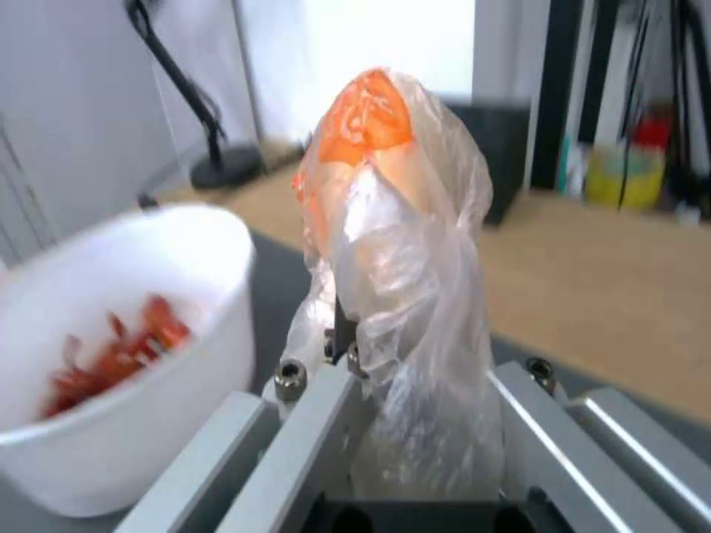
[request] Could you estimate how far the spot at (678, 407) is from the camera? Tell me briefly.
[reply] I'd estimate 27.4 cm.
[request] How far away does the spot at (665, 400) sit from the point where this was shot? Tell me briefly.
[reply] The spot at (665, 400) sits about 28.0 cm away.
[request] What's the range from the camera to the spot at (252, 61)? Tell me briefly.
[reply] Close to 83.5 cm.
